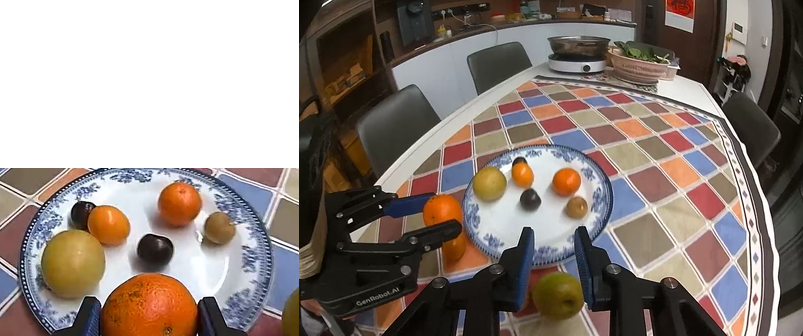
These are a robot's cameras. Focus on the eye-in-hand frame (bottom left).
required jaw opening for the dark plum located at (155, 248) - 2.8 cm.
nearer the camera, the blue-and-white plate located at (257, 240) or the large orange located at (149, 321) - The large orange.
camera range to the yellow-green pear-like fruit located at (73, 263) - 19.9 cm.
